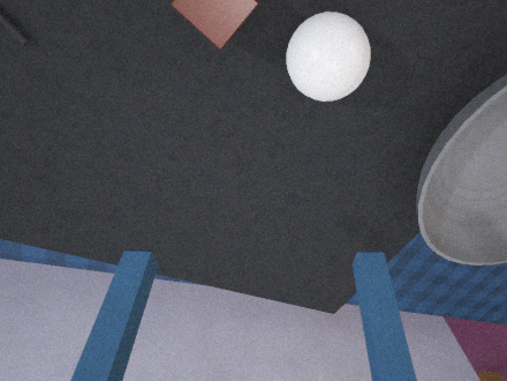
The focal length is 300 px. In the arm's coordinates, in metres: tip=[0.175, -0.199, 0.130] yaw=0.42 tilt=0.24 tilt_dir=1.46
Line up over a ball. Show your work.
Ball: pixel (328, 55)
Where the gripper would land: (248, 135)
Error right in the picture ≈ 0.039 m
Error up in the picture ≈ 0.058 m
Picture right, in the arm's axes = (cos(yaw), sin(yaw)) = (cos(0.42), sin(0.42)) = (0.913, 0.408)
Picture up, in the arm's axes = (-sin(yaw), cos(yaw)) = (-0.408, 0.913)
Move = error right * picture right + error up * picture up = 0.039 * (0.913, 0.408) + 0.058 * (-0.408, 0.913) = (0.012, 0.069) m
Goal = tip + move = (0.175, -0.199) + (0.012, 0.069) = (0.187, -0.130) m
Distance to move = sqrt(0.012^2 + 0.069^2) = 0.070 m
Lined up before moving (within 0.02 m)? 0.070 >= 0.02, so no
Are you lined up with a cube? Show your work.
Cube: pixel (214, 0)
Where the gripper would land: (248, 135)
Error right in the picture ≈ -0.011 m
Error up in the picture ≈ 0.079 m
Picture right, in the arm's axes = (cos(yaw), sin(yaw)) = (cos(0.42), sin(0.42)) = (0.913, 0.408)
Picture up, in the arm's axes = (-sin(yaw), cos(yaw)) = (-0.408, 0.913)
Move = error right * picture right + error up * picture up = -0.011 * (0.913, 0.408) + 0.079 * (-0.408, 0.913) = (-0.042, 0.068) m
Goal = tip + move = (0.175, -0.199) + (-0.042, 0.068) = (0.133, -0.131) m
Distance to move = sqrt((-0.042)^2 + 0.068^2) = 0.080 m
Lined up (within 0.02 m)? 0.080 >= 0.02, so no
